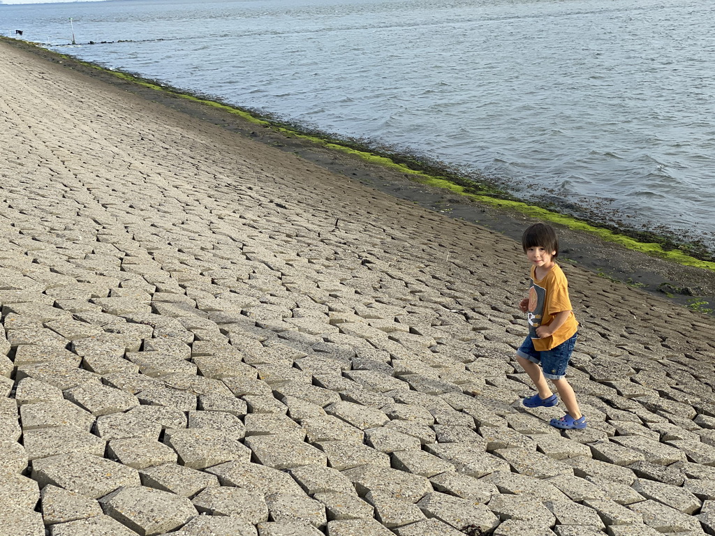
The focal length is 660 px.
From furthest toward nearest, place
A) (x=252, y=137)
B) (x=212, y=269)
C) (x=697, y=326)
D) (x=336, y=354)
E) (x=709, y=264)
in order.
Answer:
(x=252, y=137)
(x=709, y=264)
(x=697, y=326)
(x=212, y=269)
(x=336, y=354)

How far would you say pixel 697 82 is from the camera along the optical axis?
85.3 ft

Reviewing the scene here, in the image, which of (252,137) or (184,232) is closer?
(184,232)

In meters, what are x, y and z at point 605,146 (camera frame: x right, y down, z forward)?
(6.74, -3.32, 18.00)

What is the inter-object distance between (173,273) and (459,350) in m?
2.75

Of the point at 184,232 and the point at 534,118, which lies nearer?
the point at 184,232

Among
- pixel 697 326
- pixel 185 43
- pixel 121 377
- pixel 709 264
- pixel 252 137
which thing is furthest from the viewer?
pixel 185 43

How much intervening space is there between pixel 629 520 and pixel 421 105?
2166 cm

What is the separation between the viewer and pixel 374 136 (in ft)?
64.6

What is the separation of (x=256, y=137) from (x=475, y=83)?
13303mm

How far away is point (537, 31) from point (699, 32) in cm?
1036

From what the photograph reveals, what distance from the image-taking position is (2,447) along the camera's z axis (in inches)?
128

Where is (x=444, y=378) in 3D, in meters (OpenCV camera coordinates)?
(0.67, 0.86, 5.12)

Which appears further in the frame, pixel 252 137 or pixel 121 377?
pixel 252 137

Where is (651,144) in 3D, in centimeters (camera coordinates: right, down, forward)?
(807, -341, 1817)

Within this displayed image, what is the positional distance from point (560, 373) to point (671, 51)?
3521 cm

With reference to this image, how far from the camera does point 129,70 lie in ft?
105

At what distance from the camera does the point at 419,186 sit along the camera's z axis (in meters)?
14.0

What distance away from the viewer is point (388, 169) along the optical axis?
1559 centimetres

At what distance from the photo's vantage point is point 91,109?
51.2 feet

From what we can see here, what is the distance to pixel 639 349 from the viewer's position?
6.56m

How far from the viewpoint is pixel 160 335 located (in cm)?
486

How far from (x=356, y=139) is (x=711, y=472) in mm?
16032
